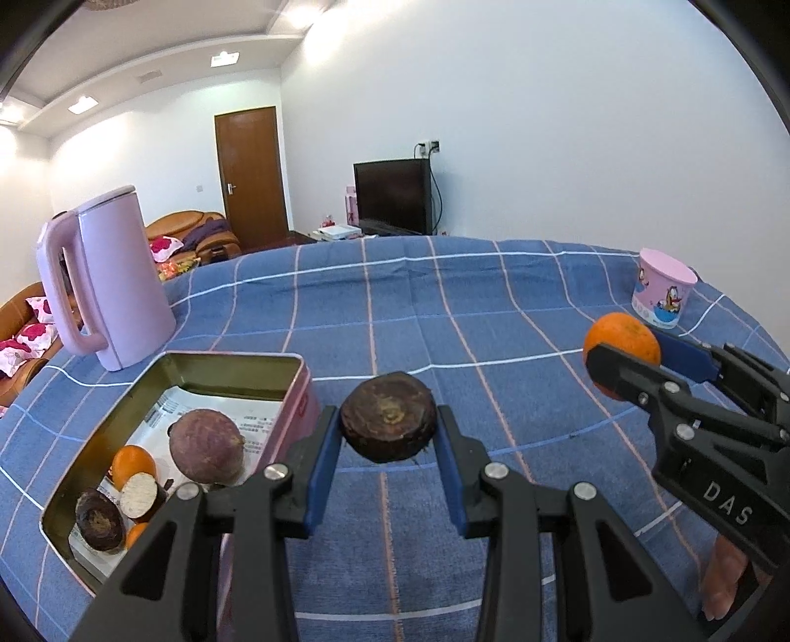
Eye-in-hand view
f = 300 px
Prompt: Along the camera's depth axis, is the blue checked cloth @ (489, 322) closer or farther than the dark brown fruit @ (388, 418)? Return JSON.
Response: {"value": "farther"}

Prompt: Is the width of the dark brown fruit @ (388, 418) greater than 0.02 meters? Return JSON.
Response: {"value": true}

